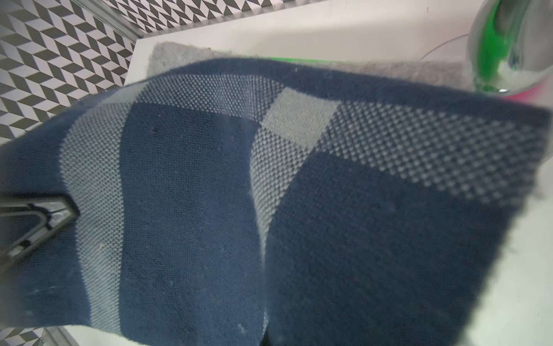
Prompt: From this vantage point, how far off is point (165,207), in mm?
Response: about 125 millimetres

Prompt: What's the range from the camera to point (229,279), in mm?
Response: about 113 millimetres

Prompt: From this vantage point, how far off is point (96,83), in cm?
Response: about 54.3 centimetres

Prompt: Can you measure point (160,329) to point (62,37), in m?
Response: about 0.700 metres

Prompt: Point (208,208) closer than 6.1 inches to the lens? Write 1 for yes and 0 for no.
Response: 1

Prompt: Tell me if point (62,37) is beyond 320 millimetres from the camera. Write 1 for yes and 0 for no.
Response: 1

